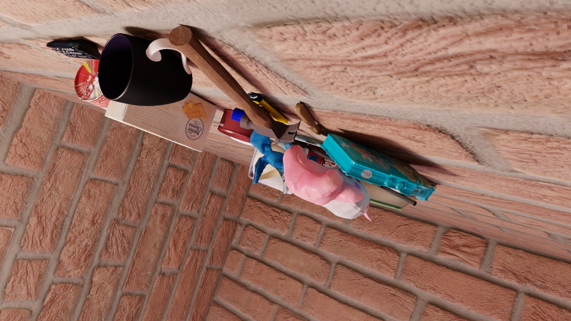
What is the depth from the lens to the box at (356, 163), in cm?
76.4
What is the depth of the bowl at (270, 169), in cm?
108.0
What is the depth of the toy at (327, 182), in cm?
76.1
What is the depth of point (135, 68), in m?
0.486
